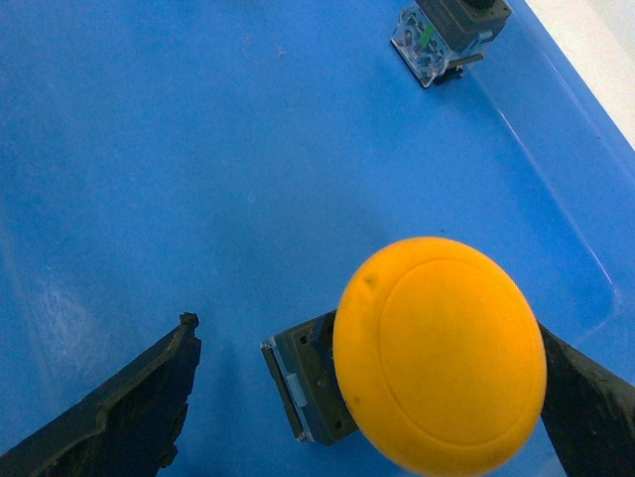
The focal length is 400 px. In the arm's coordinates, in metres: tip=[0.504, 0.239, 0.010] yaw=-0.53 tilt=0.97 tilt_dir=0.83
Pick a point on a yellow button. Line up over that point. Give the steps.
Yellow button: at (440, 352)
Where the gripper would land: (358, 335)
Offset right in the image ≈ -0.002 m
Offset up in the image ≈ -0.010 m
Image right, in the arm's axes = (cos(yaw), sin(yaw)) = (cos(-0.53), sin(-0.53)) = (0.863, -0.506)
Image up, in the arm's axes = (-sin(yaw), cos(yaw)) = (0.506, 0.863)
Move = offset right × image right + offset up × image up = -0.002 × (0.863, -0.506) + (-0.010) × (0.506, 0.863) = (-0.007, -0.008) m
New position = tip + move = (0.504, 0.239) + (-0.007, -0.008) = (0.497, 0.231) m
Distance to move = √((-0.007)² + (-0.008)²) = 0.011 m
Lined up before the move (within 0.02 m)? 0.011 < 0.02, so yes
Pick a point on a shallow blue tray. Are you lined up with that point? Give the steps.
Shallow blue tray: at (210, 158)
Where the gripper would land: (358, 335)
Offset right in the image ≈ -0.043 m
Offset up in the image ≈ 0.066 m
Image right, in the arm's axes = (cos(yaw), sin(yaw)) = (cos(-0.53), sin(-0.53)) = (0.863, -0.506)
Image up, in the arm's axes = (-sin(yaw), cos(yaw)) = (0.506, 0.863)
Move = offset right × image right + offset up × image up = -0.043 × (0.863, -0.506) + 0.066 × (0.506, 0.863) = (-0.004, 0.079) m
New position = tip + move = (0.504, 0.239) + (-0.004, 0.079) = (0.500, 0.318) m
Distance to move = √((-0.004)² + 0.079²) = 0.079 m
Lined up (within 0.02 m)? 0.079 ≥ 0.02, so no
